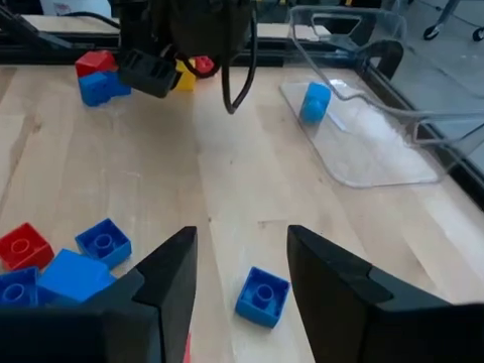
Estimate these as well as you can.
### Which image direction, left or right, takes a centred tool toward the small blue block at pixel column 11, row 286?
Left

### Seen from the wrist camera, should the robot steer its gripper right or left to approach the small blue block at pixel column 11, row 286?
Left

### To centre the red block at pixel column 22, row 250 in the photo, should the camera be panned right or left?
Left

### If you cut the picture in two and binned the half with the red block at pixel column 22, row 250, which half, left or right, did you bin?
Left

